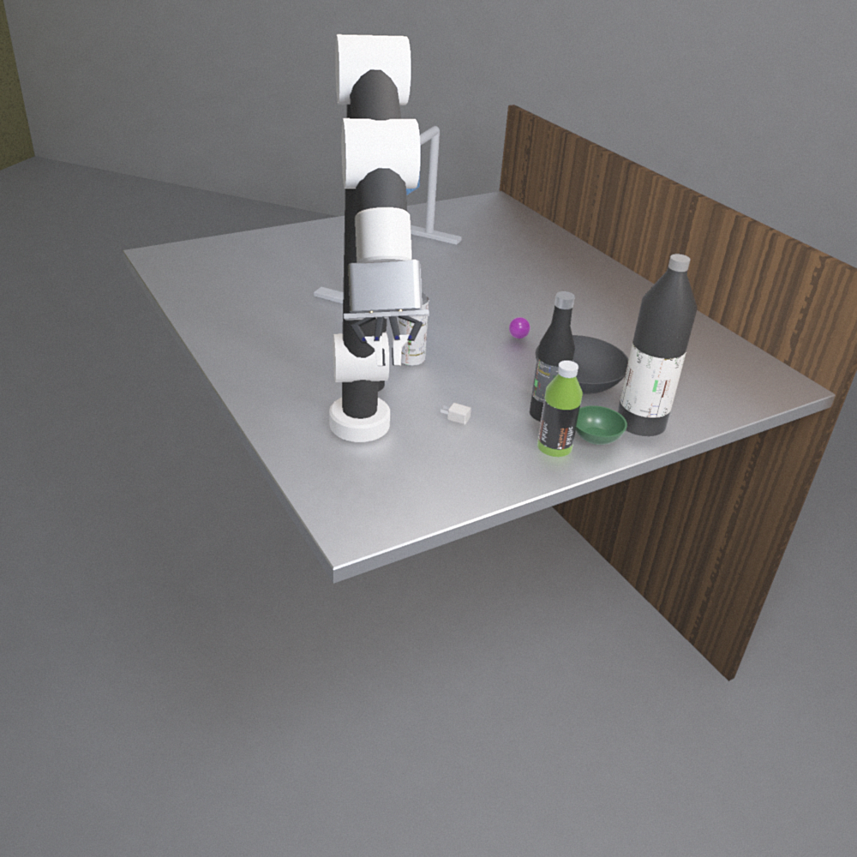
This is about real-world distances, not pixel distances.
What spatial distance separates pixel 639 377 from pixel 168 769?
1.27 meters

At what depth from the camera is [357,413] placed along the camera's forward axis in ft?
4.71

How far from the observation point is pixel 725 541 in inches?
79.29

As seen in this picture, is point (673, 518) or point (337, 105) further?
point (337, 105)

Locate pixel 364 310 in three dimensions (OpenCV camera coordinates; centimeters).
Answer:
(-7.3, -13.6, 100.9)

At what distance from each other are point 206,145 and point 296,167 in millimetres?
498

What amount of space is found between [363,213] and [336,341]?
1.292 feet

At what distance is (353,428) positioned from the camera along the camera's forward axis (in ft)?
4.68

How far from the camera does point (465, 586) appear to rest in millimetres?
2335

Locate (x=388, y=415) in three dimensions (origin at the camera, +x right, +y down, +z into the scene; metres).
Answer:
(-0.066, -0.022, 1.460)

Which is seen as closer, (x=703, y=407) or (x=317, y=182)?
(x=703, y=407)

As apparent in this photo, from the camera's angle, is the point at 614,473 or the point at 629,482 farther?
the point at 629,482

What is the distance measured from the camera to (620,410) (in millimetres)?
1519

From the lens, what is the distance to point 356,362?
137.0 centimetres

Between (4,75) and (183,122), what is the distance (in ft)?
3.26

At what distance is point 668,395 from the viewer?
1468 mm

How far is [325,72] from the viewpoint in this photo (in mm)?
3989
